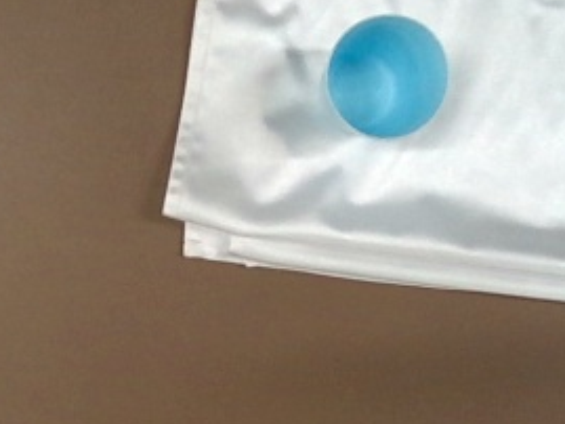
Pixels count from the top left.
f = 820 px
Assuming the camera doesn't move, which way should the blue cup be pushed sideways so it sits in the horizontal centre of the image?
Left.
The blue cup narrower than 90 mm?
Yes.
